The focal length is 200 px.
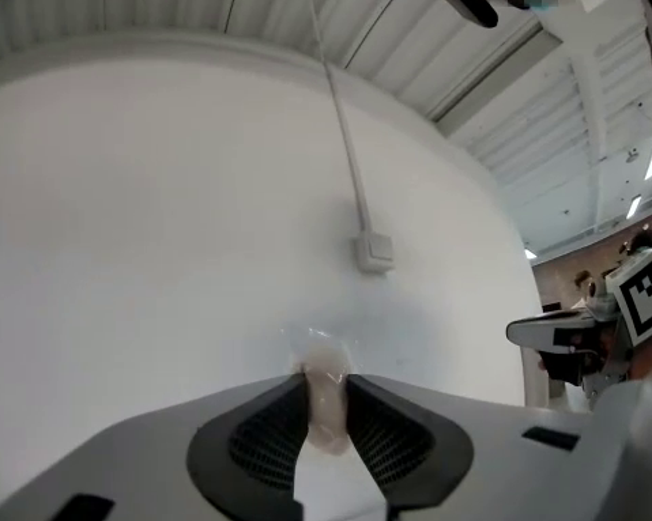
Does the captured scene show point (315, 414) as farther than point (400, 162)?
No

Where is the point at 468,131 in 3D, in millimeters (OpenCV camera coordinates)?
(946, -881, 1099)

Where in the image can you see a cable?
[355, 173]

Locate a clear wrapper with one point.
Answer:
(326,380)

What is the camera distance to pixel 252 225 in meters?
0.36

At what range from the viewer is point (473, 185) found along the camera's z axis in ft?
3.56

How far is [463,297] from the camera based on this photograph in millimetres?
602

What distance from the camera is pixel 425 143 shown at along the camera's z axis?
3.032 ft

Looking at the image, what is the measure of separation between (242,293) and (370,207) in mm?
382

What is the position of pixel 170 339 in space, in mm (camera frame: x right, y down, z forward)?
(-228, 112, 244)

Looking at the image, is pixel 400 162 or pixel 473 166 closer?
pixel 400 162

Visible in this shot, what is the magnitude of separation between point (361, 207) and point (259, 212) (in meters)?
0.26

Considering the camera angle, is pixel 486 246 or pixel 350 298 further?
pixel 486 246

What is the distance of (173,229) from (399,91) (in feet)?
4.64

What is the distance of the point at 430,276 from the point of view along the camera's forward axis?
54.8 centimetres

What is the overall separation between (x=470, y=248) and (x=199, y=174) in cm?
93.4

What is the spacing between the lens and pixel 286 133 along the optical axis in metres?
0.49

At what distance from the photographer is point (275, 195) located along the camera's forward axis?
1.345ft

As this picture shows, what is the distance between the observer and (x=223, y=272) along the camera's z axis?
0.31 meters
